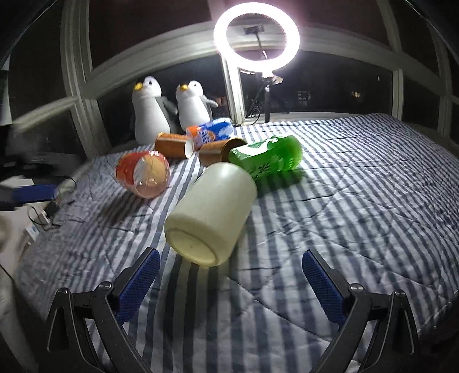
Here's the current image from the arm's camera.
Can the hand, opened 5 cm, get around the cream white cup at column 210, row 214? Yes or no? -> no
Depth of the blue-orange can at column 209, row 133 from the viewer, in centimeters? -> 46.6 cm
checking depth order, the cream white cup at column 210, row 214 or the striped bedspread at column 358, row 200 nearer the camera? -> the cream white cup
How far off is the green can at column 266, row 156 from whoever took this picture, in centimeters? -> 27.3 cm
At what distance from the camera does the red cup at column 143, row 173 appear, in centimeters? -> 28.2 cm
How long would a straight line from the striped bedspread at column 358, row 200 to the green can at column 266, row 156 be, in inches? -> 6.5 in
